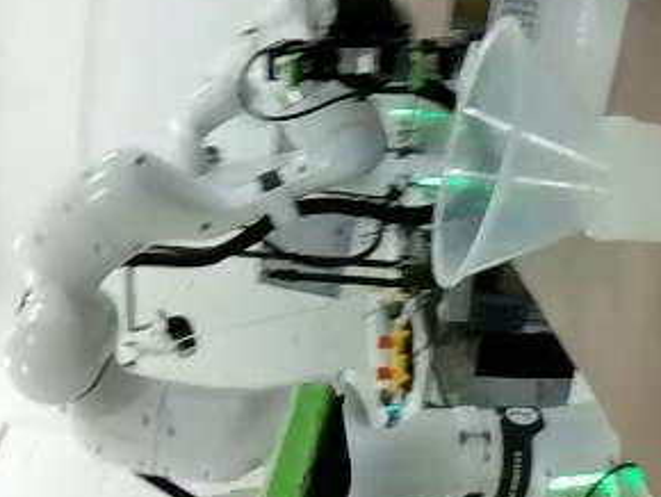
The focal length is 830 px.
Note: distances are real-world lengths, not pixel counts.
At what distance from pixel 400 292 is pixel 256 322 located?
3.831ft

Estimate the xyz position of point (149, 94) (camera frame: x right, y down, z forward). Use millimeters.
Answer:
(-934, -759, 4076)

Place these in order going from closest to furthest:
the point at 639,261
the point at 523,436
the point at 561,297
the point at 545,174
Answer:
the point at 545,174
the point at 639,261
the point at 561,297
the point at 523,436

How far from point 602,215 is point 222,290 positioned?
321.4 cm

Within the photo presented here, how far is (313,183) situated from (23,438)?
3027 mm

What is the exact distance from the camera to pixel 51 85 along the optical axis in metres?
4.012

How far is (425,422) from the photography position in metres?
0.921

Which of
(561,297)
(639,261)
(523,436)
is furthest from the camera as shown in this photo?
(523,436)

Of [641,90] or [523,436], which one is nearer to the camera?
[641,90]

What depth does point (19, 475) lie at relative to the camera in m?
3.242

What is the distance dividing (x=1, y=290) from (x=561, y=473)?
3.918 meters

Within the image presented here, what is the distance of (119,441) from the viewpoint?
0.854 meters

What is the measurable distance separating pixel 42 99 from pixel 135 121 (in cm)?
51.0

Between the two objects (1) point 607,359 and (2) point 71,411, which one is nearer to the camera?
(1) point 607,359

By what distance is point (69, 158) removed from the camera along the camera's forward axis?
4.162m

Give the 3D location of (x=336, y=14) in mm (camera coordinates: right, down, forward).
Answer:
(1, -194, 672)

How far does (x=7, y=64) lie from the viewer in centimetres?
394.4

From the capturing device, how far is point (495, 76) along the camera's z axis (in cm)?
30.8

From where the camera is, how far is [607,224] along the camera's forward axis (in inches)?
11.37

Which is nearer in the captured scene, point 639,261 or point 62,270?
point 639,261

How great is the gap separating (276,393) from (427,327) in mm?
1197

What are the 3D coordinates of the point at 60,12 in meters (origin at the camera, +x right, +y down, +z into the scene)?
(-1.381, -1.137, 3.870)

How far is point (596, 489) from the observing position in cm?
87.4
